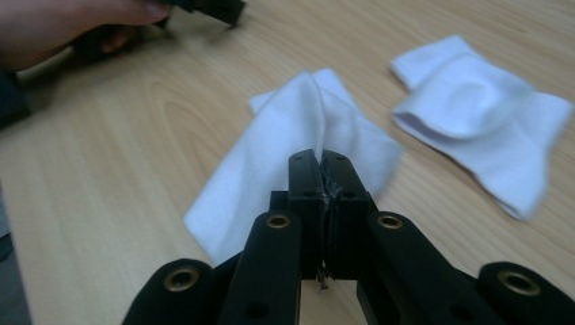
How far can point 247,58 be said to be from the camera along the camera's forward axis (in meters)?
0.258

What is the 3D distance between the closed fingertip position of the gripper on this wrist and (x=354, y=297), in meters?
0.082

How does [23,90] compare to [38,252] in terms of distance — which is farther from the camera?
[23,90]

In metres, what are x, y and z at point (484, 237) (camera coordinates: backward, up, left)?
(-0.168, -0.043, -0.113)

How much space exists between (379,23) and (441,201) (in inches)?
7.10

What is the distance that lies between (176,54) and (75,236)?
17.0 cm

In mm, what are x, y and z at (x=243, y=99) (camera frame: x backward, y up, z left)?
(-233, 49, 34)

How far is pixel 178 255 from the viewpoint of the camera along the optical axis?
17.2 centimetres

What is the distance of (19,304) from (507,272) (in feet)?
0.789

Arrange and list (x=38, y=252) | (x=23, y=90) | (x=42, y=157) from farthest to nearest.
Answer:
(x=23, y=90) > (x=42, y=157) > (x=38, y=252)

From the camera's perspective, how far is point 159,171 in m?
0.203

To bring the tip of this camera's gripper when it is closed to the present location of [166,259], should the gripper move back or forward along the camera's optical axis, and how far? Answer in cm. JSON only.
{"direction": "forward", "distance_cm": 5.9}

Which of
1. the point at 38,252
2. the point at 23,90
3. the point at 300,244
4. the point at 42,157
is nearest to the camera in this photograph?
the point at 300,244

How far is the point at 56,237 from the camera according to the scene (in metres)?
0.182

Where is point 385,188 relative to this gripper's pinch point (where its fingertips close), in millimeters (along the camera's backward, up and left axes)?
(-74, -10, -54)

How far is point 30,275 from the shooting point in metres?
0.171

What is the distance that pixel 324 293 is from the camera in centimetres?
15.7

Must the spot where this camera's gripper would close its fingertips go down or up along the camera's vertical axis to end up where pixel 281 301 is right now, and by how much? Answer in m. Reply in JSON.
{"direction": "down", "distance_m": 0.017}

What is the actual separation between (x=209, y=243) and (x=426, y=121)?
15.2 centimetres

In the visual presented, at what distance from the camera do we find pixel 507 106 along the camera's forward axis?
0.188 meters

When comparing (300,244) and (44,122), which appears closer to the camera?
(300,244)

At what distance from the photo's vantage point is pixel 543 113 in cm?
19.0

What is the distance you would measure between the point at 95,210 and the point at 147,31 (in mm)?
187

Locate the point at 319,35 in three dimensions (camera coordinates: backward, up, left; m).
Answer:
(-0.269, 0.116, -0.030)

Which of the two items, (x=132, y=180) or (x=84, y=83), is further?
(x=84, y=83)

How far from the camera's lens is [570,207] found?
0.570 feet

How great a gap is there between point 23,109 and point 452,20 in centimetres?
38.1
